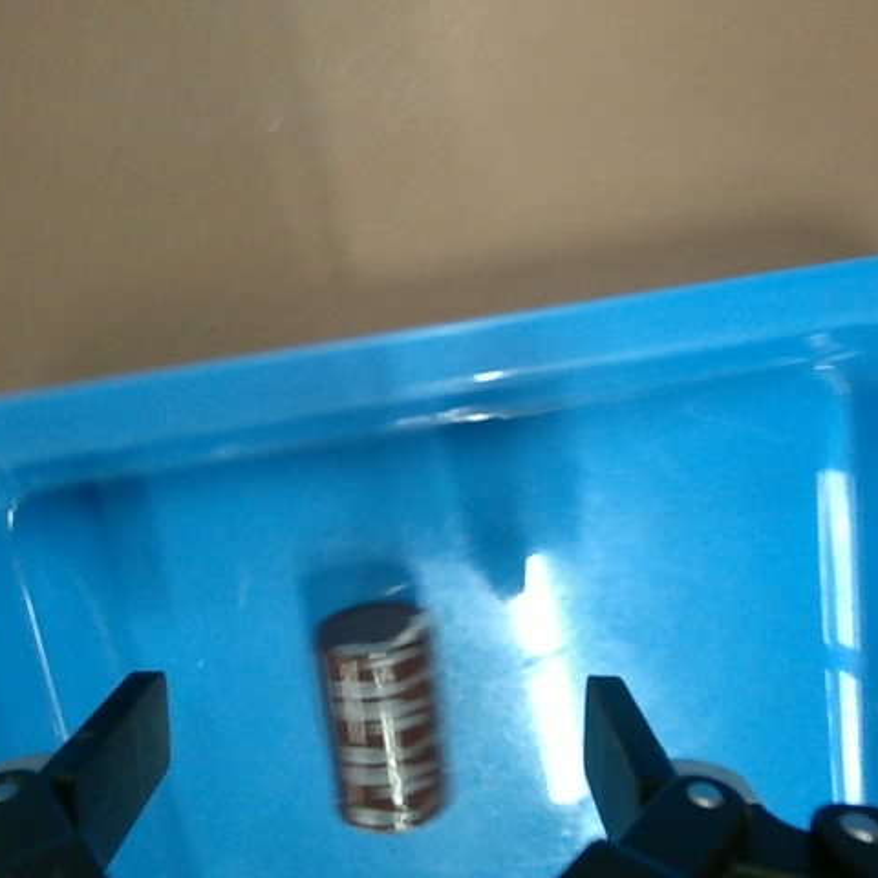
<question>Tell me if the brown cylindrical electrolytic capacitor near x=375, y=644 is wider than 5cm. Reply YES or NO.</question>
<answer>NO</answer>
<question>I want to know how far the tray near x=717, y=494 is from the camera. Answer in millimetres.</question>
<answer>181</answer>
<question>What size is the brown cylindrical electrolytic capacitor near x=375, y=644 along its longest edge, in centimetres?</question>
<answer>5.0</answer>
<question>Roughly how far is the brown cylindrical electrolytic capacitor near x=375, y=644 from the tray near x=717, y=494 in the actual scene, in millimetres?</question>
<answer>95</answer>
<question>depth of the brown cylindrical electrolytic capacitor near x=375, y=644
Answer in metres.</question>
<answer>0.152</answer>
